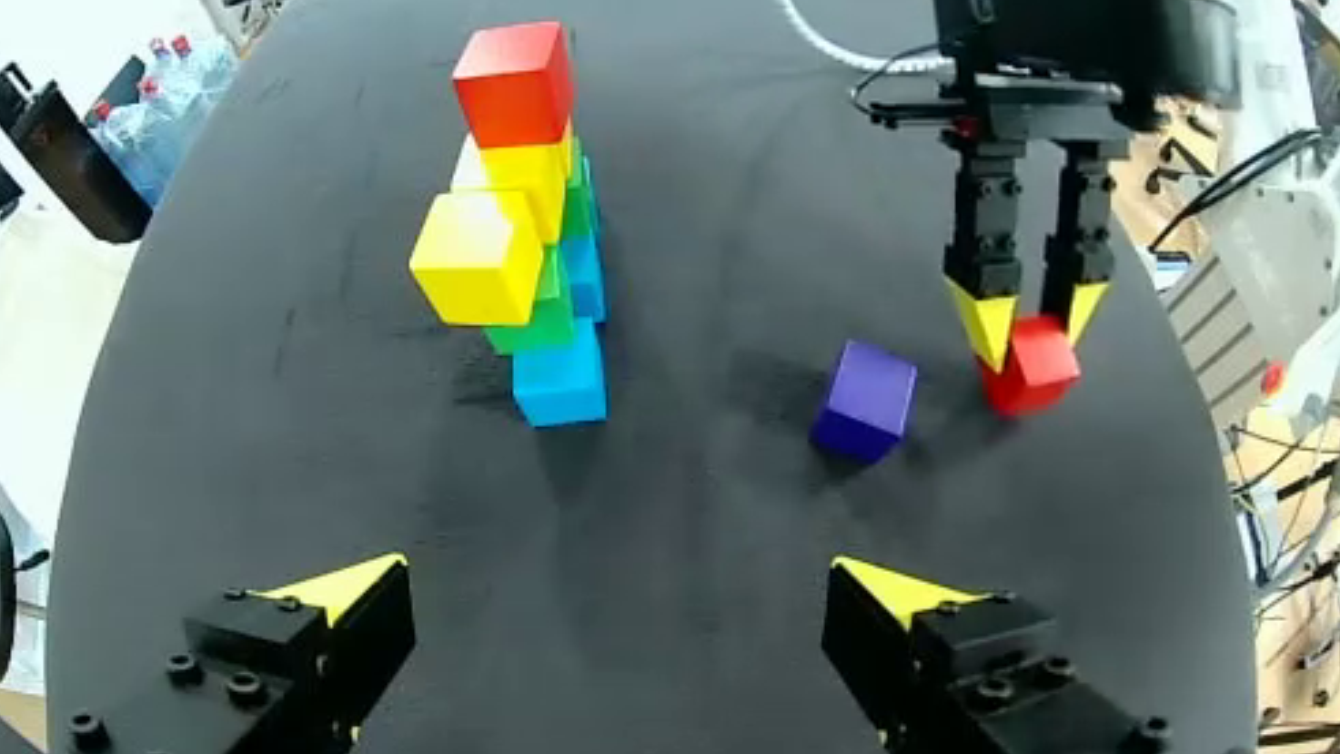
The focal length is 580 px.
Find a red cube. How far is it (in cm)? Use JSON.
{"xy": [514, 72], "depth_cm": 15.2}
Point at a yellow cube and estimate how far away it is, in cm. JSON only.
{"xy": [476, 249], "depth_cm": 15.9}
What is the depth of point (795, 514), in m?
0.20
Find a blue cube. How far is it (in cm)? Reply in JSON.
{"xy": [555, 383], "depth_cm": 20.3}
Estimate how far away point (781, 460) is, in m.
0.21
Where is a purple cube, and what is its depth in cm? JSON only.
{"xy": [866, 411], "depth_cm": 18.7}
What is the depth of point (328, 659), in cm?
6.8
